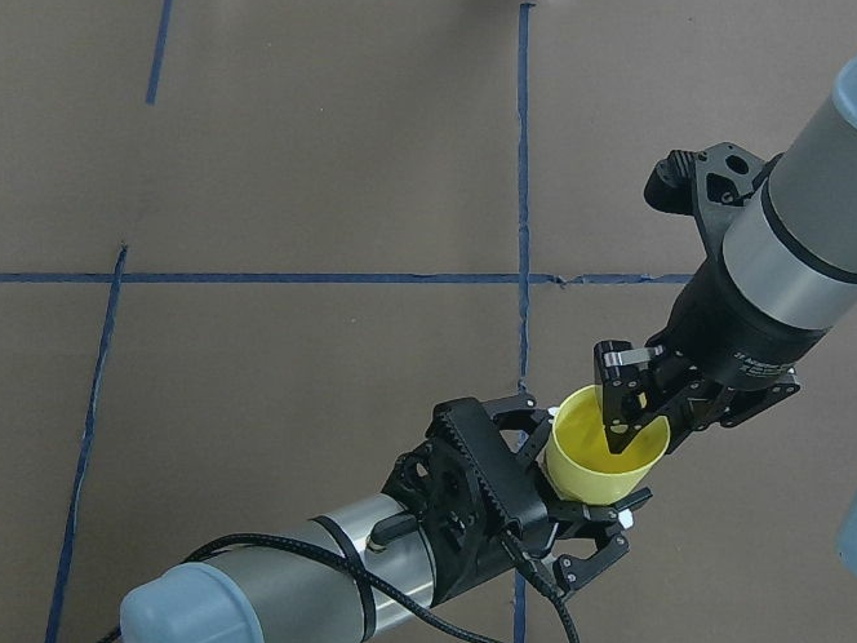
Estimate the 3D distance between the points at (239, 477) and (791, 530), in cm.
50.2
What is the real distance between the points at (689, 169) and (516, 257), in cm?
40.8
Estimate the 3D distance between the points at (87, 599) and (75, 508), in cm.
8.5
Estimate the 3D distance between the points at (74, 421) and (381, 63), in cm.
48.7
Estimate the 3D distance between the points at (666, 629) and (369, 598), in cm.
37.6
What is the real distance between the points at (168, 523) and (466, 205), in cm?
41.9
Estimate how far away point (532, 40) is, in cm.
100.0
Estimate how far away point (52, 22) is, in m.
1.00
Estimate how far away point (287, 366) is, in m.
0.86
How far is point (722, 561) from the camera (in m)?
0.80
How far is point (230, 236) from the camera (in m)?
0.91
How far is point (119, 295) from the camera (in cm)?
88.9
